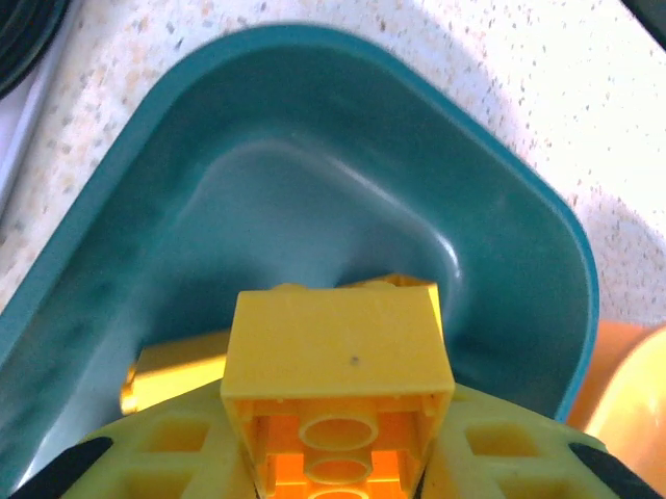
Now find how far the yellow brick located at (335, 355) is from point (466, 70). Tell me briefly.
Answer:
The distance is about 0.181 m.
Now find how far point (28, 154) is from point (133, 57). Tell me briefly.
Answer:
The distance is about 0.050 m.
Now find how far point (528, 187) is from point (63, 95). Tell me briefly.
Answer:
The distance is about 0.161 m.
